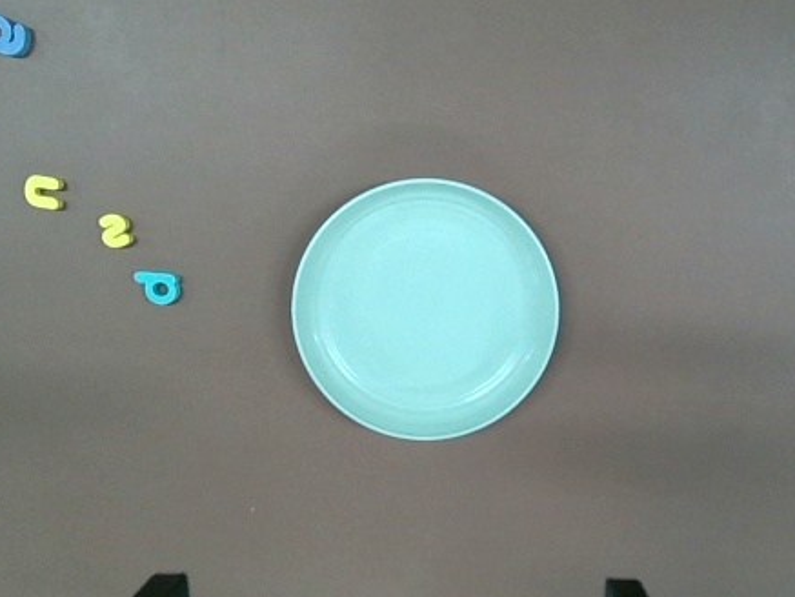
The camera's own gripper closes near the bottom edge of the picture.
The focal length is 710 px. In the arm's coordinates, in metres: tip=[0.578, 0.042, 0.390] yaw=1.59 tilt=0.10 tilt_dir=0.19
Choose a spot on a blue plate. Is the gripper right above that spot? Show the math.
Blue plate: pixel (428, 290)
Going straight down, the gripper lands at: (422, 309)
Offset right in the image ≈ 0.004 m
Offset up in the image ≈ 0.015 m
Image right, in the arm's axes = (cos(yaw), sin(yaw)) = (cos(1.59), sin(1.59)) = (-0.019, 1.000)
Image up, in the arm's axes = (-sin(yaw), cos(yaw)) = (-1.000, -0.019)
Move = offset right × image right + offset up × image up = 0.004 × (-0.019, 1.000) + 0.015 × (-1.000, -0.019) = (-0.015, 0.004) m
Goal = tip + move = (0.578, 0.042) + (-0.015, 0.004) = (0.563, 0.046) m
Distance to move = √((-0.015)² + 0.004²) = 0.016 m
Lined up (within 0.02 m)? 0.016 < 0.02, so yes
